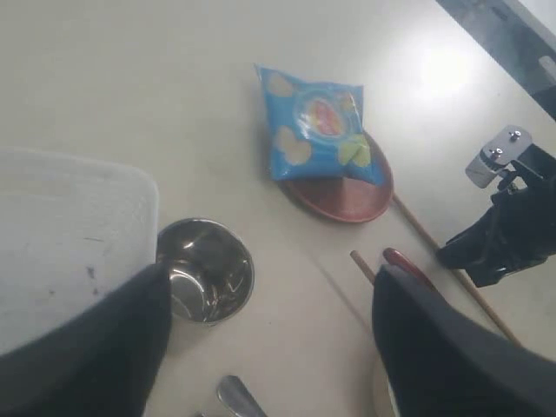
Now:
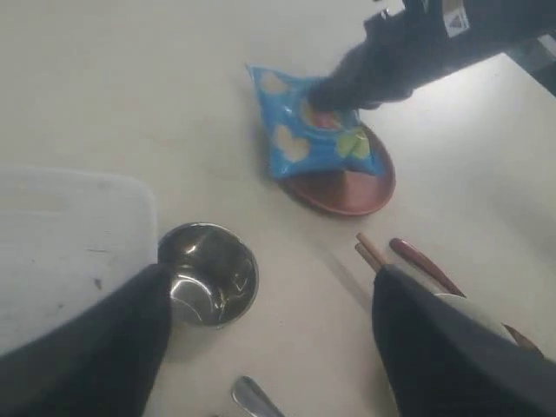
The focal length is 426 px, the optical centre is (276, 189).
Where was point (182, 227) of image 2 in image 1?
[181, 221]
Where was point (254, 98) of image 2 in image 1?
[259, 98]
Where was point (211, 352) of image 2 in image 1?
[200, 349]
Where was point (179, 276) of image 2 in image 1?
[174, 271]
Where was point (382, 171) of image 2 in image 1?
[381, 181]
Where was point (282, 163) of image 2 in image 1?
[283, 166]
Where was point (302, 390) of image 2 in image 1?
[288, 393]
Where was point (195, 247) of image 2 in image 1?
[192, 243]
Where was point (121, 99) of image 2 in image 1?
[126, 89]
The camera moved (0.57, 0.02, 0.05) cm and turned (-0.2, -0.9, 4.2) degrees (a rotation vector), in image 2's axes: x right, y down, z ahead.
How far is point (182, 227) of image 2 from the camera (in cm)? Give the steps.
Match in image 1: (181, 221)
Lens distortion: small
With the camera's turn undone = (181, 221) rotated by (0.2, 0.9, -4.2) degrees = (191, 226)
Disparity in x = 191 - 182 = 9 px, too small to triangulate
Estimated depth ≈ 26.7 cm
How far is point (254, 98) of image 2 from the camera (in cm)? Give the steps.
Match in image 1: (259, 98)
Lens distortion: small
With the camera's turn undone = (259, 98) rotated by (0.2, 0.9, -4.2) degrees = (259, 98)
Disparity in x = 259 - 254 = 5 px, too small to triangulate
Estimated depth ≈ 47.7 cm
